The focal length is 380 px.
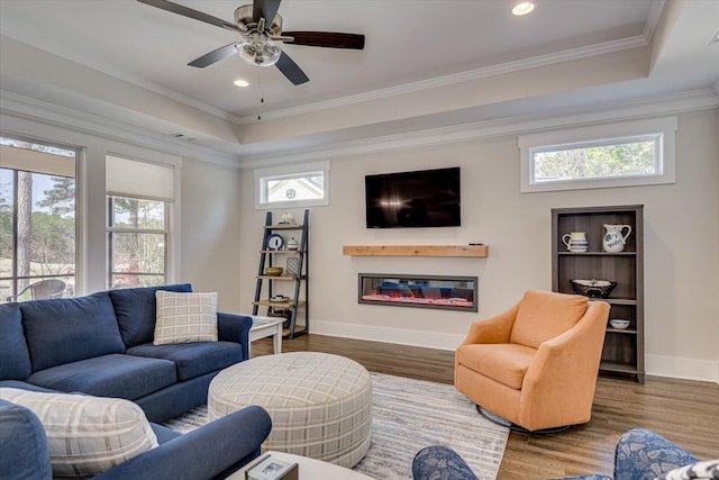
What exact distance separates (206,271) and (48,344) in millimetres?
3039

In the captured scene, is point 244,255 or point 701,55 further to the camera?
point 244,255

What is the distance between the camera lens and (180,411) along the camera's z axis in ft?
8.89

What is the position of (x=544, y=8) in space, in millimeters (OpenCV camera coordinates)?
(1362, -1706, 2809)

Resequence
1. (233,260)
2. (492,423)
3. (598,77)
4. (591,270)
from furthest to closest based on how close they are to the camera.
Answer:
(233,260)
(591,270)
(598,77)
(492,423)

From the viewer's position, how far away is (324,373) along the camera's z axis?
2.32m

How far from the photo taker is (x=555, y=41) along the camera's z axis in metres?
3.25

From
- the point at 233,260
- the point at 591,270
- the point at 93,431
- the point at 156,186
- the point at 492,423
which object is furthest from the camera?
the point at 233,260

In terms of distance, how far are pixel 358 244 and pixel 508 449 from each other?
10.7ft

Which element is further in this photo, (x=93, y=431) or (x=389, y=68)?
(x=389, y=68)

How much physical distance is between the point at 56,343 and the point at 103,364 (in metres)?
0.35

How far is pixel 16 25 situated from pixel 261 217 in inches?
138

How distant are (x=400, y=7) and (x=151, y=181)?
3671 mm

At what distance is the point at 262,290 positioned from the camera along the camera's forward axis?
6.00m

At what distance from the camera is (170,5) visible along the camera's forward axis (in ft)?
7.21

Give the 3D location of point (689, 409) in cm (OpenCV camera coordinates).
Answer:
(255, 131, 294)

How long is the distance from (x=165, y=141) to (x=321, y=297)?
9.57ft

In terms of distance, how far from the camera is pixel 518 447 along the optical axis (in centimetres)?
238

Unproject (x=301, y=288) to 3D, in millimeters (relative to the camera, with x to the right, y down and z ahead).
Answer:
(-860, 718, 5664)

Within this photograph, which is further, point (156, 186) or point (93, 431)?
point (156, 186)

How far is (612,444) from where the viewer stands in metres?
2.40

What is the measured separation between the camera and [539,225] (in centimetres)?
424

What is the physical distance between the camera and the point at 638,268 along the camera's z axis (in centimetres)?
355
